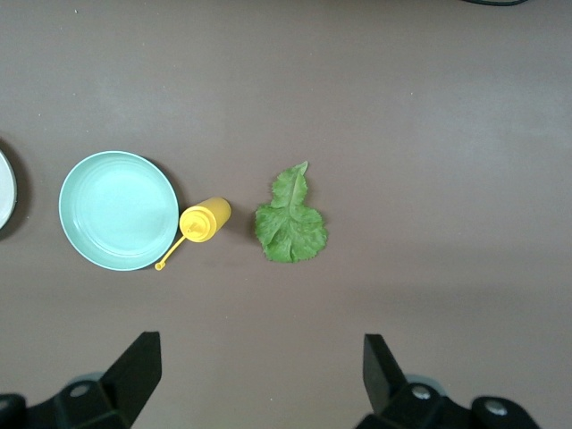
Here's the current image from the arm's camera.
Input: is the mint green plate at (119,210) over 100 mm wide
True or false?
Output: True
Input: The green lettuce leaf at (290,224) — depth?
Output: Approximately 57 cm
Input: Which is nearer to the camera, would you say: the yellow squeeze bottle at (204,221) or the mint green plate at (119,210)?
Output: The yellow squeeze bottle
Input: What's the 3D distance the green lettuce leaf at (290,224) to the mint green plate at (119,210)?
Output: Approximately 29 cm
